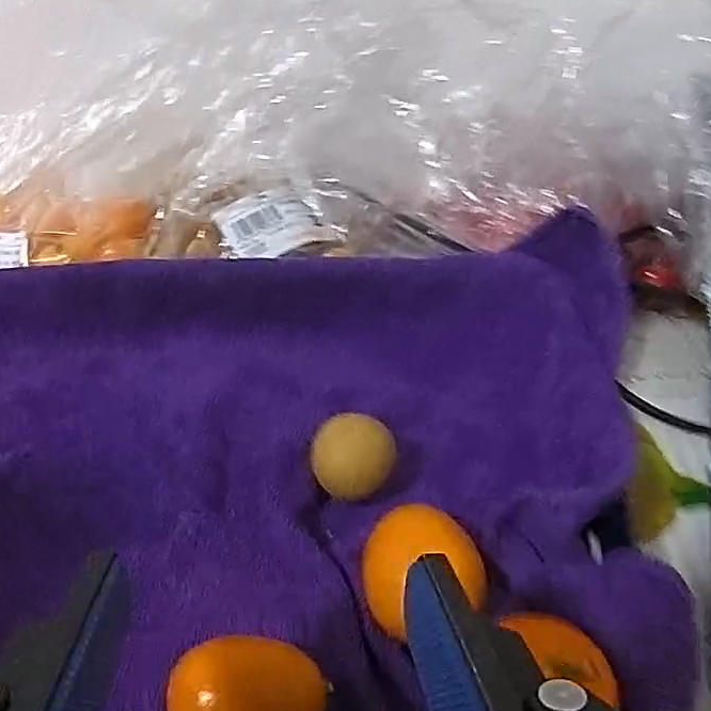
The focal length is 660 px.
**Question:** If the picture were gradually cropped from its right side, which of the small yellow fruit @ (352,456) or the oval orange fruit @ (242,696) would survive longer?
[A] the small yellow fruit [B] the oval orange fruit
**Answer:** B

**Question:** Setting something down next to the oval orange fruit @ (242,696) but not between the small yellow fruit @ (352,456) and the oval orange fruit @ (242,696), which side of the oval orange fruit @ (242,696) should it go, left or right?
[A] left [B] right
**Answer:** A

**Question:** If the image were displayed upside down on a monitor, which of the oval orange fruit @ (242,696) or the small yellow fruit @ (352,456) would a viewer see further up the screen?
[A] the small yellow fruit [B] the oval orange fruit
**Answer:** B

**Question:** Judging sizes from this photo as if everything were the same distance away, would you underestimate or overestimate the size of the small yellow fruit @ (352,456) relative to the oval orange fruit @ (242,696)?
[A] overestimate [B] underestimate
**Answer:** B

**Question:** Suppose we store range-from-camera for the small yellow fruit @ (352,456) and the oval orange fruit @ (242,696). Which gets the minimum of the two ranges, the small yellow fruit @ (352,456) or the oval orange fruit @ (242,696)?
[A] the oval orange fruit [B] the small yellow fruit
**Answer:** A

